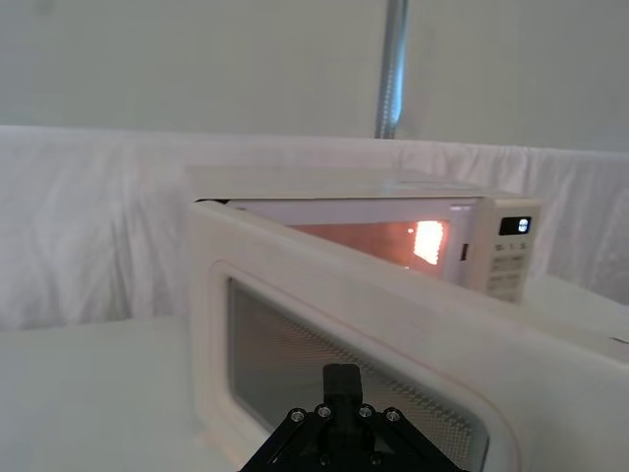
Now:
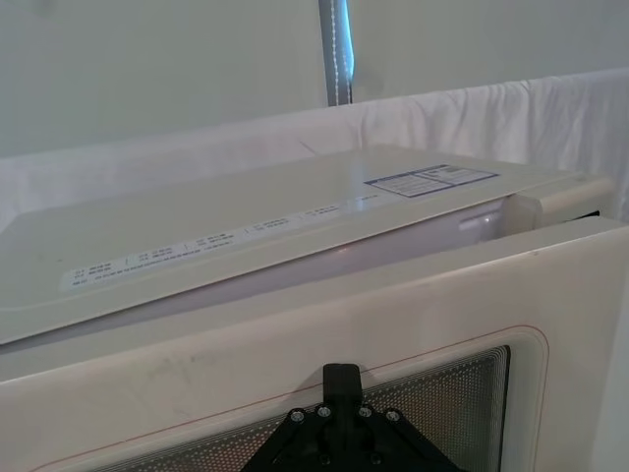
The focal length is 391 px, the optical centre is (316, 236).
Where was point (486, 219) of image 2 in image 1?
[466, 208]
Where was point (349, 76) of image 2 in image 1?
[394, 121]
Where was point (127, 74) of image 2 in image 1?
[237, 89]
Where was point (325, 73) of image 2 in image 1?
[377, 115]
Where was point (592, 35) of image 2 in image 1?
[594, 125]
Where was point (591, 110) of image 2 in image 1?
[577, 180]
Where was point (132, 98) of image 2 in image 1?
[236, 107]
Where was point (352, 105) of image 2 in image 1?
[393, 140]
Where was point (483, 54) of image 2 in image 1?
[502, 123]
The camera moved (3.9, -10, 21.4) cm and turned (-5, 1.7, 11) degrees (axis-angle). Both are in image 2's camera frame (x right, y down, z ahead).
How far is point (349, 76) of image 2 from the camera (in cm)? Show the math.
Same point in image 1: (394, 121)
Lens distortion: small
With the camera's turn undone = (394, 121) rotated by (5, -1.7, -11) degrees = (357, 71)
Disparity in x = 357 - 349 = 8 px, too small to triangulate
Estimated depth ≈ 80.2 cm
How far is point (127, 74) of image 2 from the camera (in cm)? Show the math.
Same point in image 1: (237, 89)
Lens distortion: small
With the camera's turn undone = (237, 89) rotated by (5, -1.7, -11) degrees = (191, 68)
Disparity in x = 191 - 127 = 64 px
Pixels from centre = 191 - 316 = -125 px
Depth = (focal length * move right - pixels from centre * move ahead) / disparity = (391 * 3.9 - (-125) * 21.4) / 64 = (1524.9 - (-2675)) / 64 = 4199.9 / 64 = 65.6 cm
